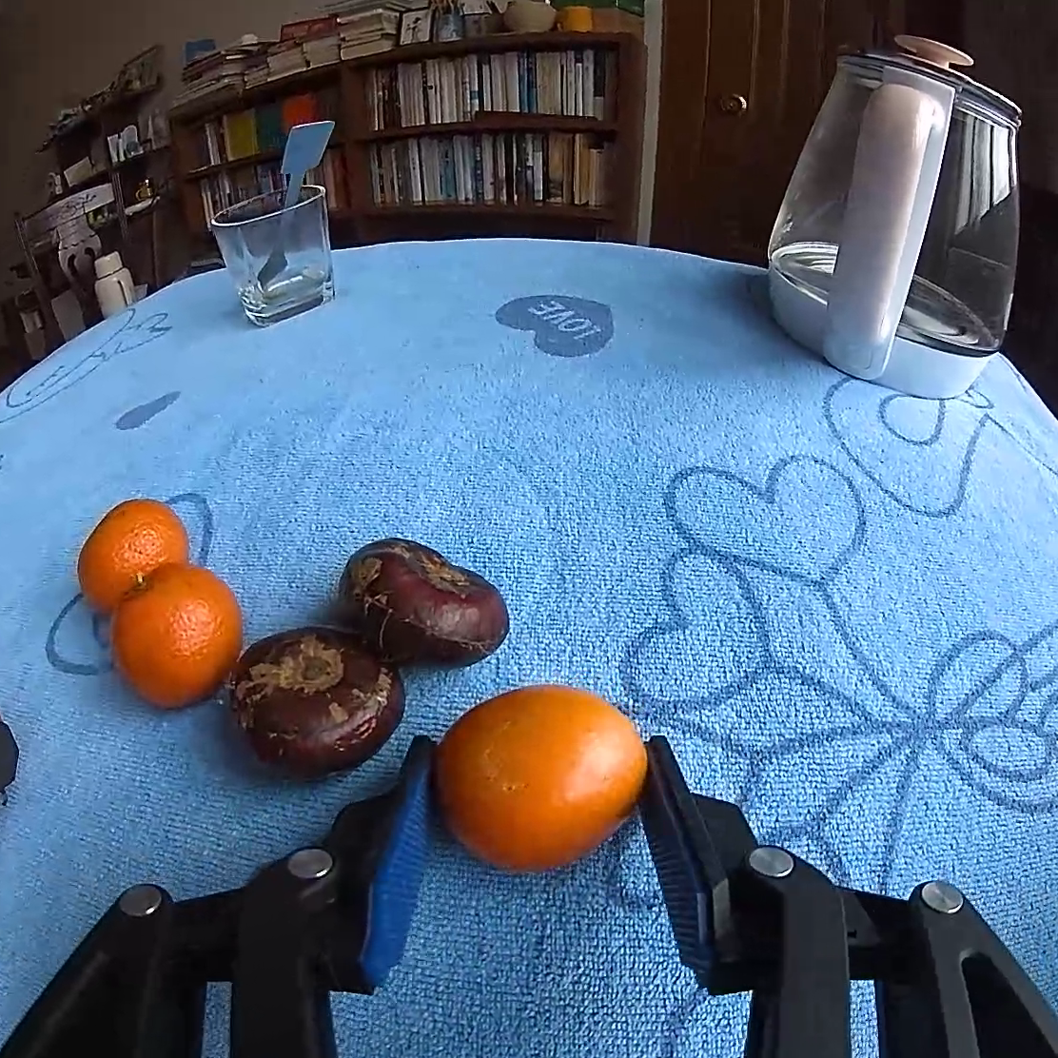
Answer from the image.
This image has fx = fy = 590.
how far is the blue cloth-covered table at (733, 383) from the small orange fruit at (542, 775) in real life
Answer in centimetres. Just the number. 20.9
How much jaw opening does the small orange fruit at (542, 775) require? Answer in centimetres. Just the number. 4.0
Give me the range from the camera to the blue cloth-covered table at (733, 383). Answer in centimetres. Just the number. 23.9
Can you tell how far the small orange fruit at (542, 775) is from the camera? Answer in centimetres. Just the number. 10.1
